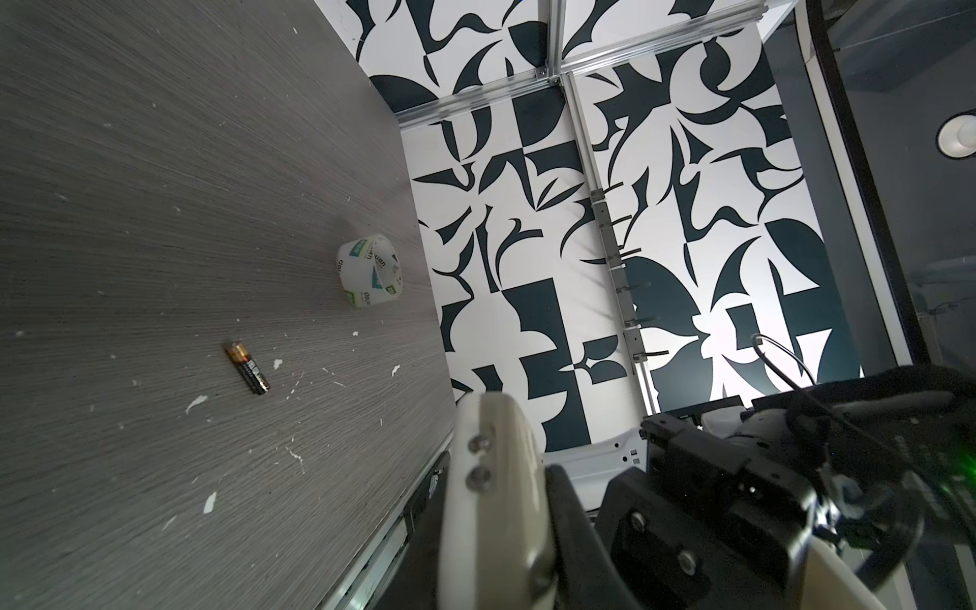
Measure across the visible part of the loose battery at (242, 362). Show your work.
True size ≈ 4.6 cm
Edge pixels: (228, 341), (265, 393)
Size in pixels = sqrt((265 - 228)^2 + (393 - 341)^2) = 64 px
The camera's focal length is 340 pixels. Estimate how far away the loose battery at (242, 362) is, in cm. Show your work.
Distance = focal length * true size / size in pixels = 340 * 4.6 / 64 = 24.4 cm
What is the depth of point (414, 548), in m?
0.068
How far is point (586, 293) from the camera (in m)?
0.849
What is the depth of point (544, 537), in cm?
6.4
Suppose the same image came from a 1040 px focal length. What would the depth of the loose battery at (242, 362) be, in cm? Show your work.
Distance = focal length * true size / size in pixels = 1040 * 4.6 / 64 = 74.8 cm
